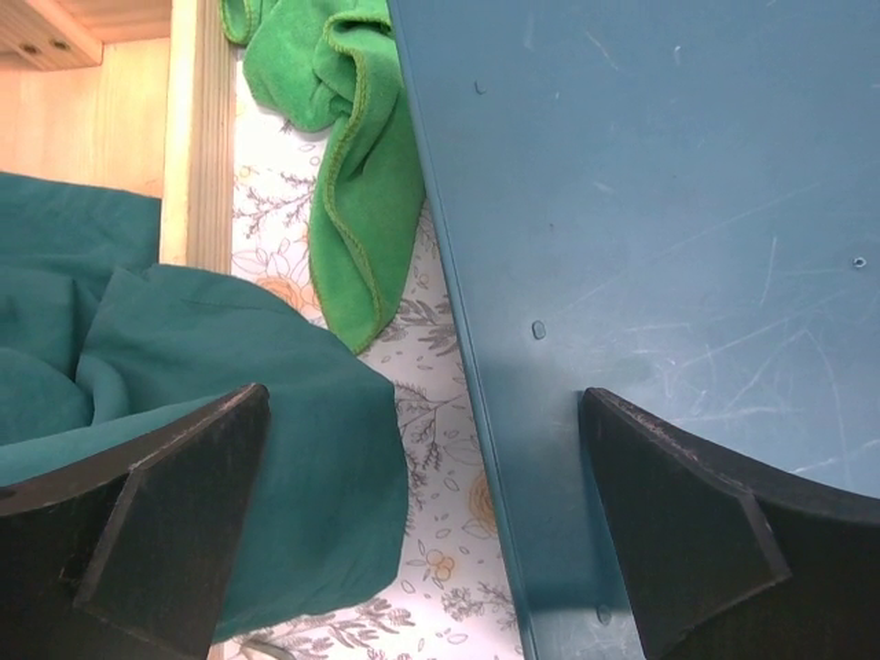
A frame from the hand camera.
Query: What is the projected distance from the fingertips to the green cloth @ (322, 65) along the approach direction? Use a full sentence.
Result: Along the tool axis, the green cloth @ (322, 65) sits beyond the tool tip by 0.239m.
Query: Sideways distance, fingertips to the green cloth @ (322, 65)? Use a full sentence.
Result: The left-right offset of the green cloth @ (322, 65) with respect to the end effector is 0.063m to the left.
